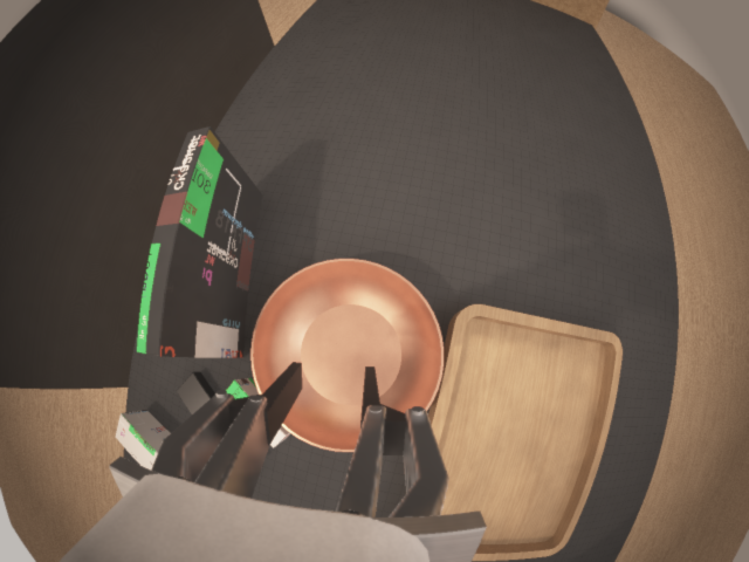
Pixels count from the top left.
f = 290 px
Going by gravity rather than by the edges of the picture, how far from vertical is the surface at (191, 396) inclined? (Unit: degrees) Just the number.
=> 90
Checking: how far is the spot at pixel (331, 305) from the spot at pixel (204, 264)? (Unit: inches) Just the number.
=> 4.2
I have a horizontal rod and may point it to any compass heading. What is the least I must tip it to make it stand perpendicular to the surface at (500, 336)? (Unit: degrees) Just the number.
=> 90
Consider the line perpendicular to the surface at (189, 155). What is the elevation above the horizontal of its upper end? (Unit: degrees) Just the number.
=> 90
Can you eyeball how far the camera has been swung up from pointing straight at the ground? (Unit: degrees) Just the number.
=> 14
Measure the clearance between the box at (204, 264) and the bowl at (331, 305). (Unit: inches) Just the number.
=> 1.1
